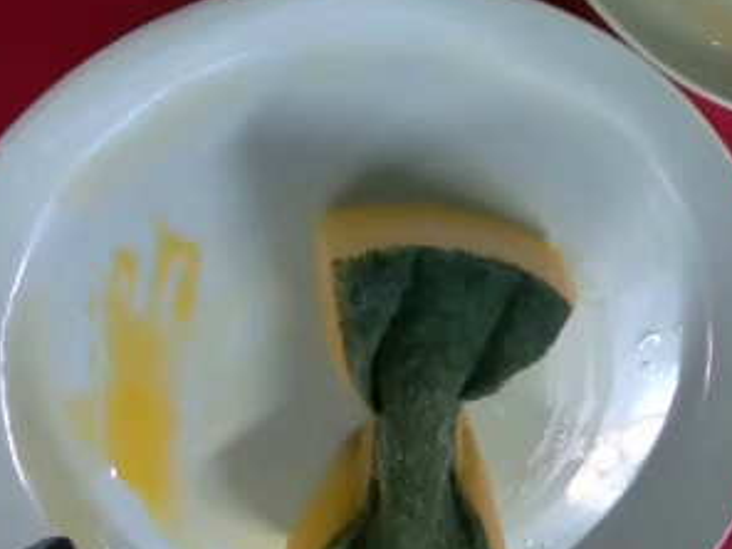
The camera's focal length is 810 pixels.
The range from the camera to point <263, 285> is 18.3 cm.
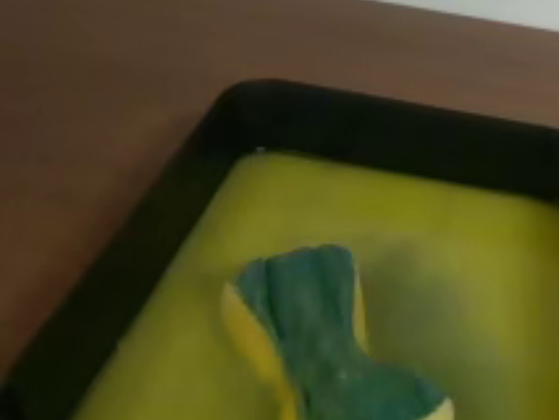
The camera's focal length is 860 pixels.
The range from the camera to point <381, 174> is 42.7 cm.
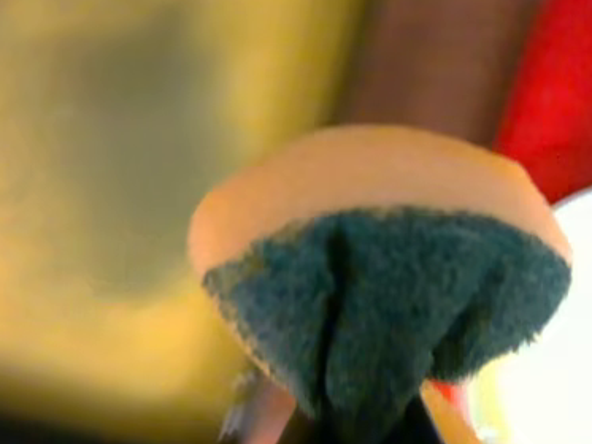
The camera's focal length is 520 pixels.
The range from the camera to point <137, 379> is 25.5 cm.
